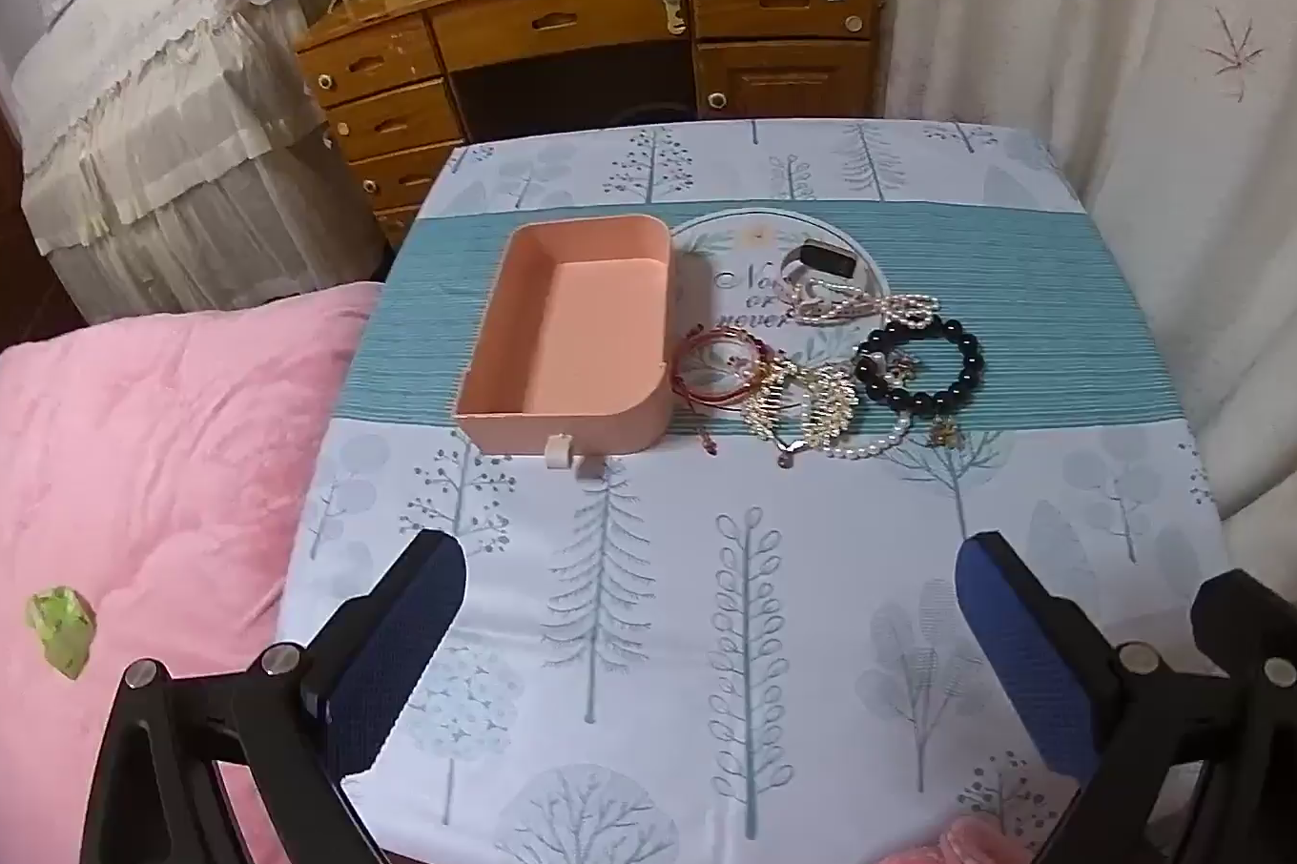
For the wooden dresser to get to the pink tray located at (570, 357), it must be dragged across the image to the left.
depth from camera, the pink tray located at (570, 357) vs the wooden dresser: closer
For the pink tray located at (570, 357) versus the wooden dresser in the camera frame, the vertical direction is down.
